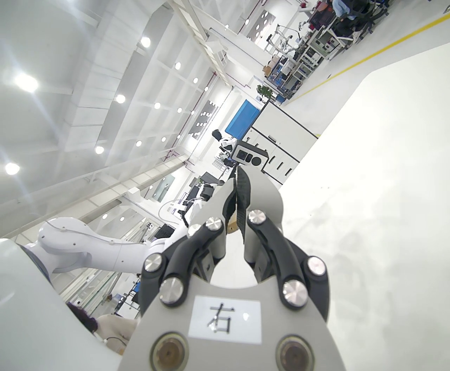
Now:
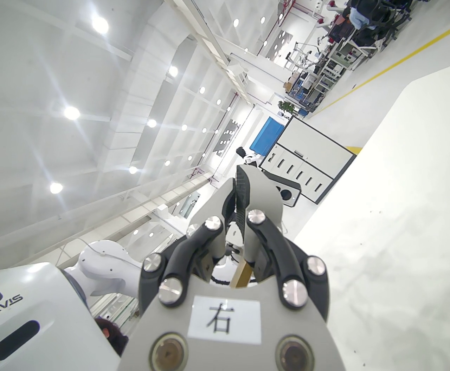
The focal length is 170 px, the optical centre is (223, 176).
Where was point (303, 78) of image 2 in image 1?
[283, 64]
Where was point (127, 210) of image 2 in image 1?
[94, 193]
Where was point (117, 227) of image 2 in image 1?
[84, 211]
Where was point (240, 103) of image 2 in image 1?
[219, 83]
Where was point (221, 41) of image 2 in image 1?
[200, 13]
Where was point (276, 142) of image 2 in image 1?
[251, 126]
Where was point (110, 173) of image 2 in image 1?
[74, 152]
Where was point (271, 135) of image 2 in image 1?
[247, 119]
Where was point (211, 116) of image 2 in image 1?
[187, 96]
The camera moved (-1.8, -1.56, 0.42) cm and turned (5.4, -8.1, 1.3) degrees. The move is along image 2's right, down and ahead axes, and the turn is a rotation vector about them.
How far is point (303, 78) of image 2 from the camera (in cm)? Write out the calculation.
In image 1: (283, 64)
Lens distortion: small
With the camera's turn undone = (283, 64) rotated by (-5.4, 8.1, -1.3) degrees = (305, 78)
Shift in x = 305 - 303 = 2 px, too small to triangulate
Estimated depth: about 482.9 cm
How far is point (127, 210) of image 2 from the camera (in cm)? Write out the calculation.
In image 1: (94, 193)
Lens distortion: too large to triangulate
Estimated depth: about 475.6 cm
